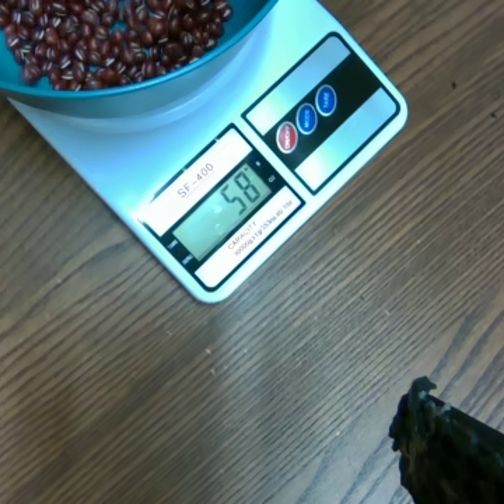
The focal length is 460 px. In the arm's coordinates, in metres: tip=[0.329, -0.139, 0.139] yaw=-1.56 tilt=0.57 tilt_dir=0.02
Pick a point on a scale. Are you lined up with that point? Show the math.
Scale: pixel (216, 170)
Going straight down, the gripper lands at: (187, 349)
Gap right in the image: about 0.013 m
Gap up in the image: about 0.091 m
Image right, in the arm's axes = (cos(yaw), sin(yaw)) = (cos(-1.56), sin(-1.56)) = (0.011, -1.000)
Image up, in the arm's axes = (-sin(yaw), cos(yaw)) = (1.000, 0.011)
Move = gap right * image right + gap up * image up = 0.013 * (0.011, -1.000) + 0.091 * (1.000, 0.011) = (0.091, -0.012) m
Goal = tip + move = (0.329, -0.139) + (0.091, -0.012) = (0.420, -0.151) m
Length of the move = sqrt(0.091^2 + (-0.012)^2) = 0.092 m
Lined up (within 0.02 m)? 0.092 >= 0.02, so no
